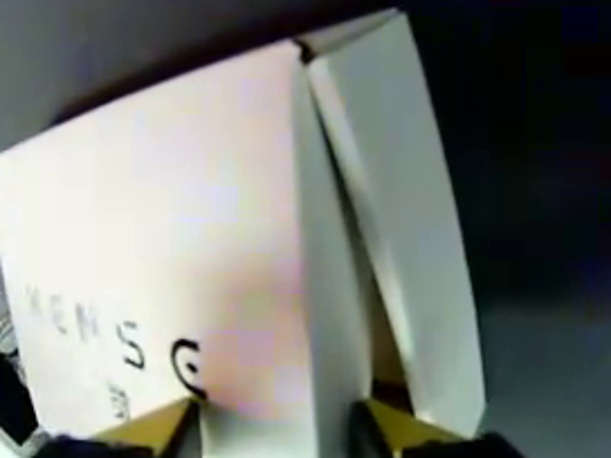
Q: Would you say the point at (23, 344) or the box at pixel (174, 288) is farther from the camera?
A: the point at (23, 344)
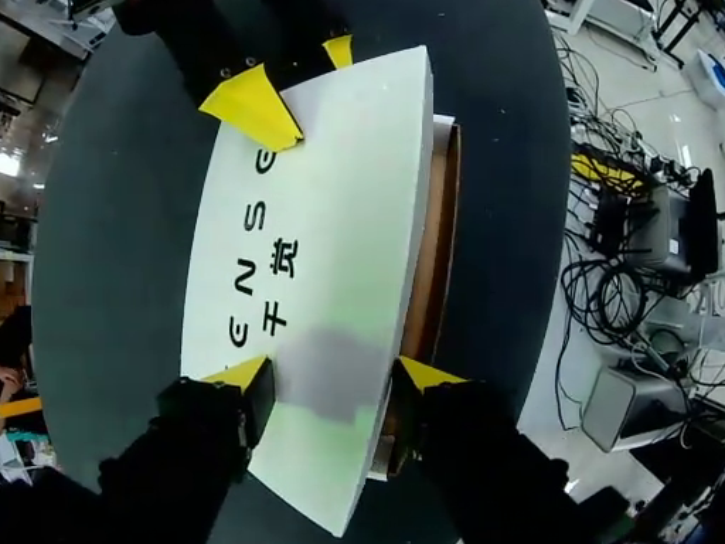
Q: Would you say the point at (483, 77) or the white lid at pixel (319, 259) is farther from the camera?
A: the point at (483, 77)
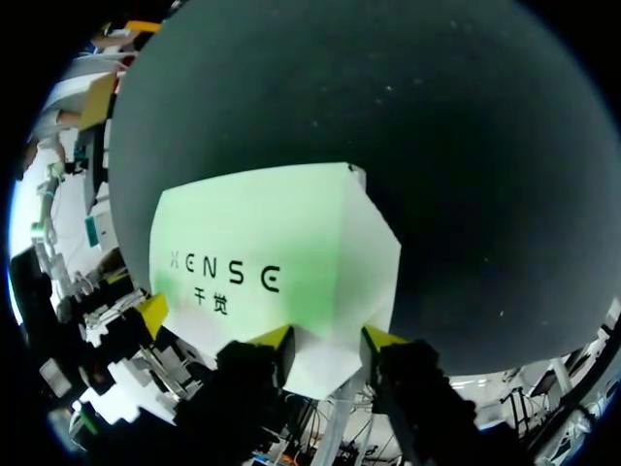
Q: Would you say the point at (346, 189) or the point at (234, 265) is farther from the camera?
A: the point at (234, 265)
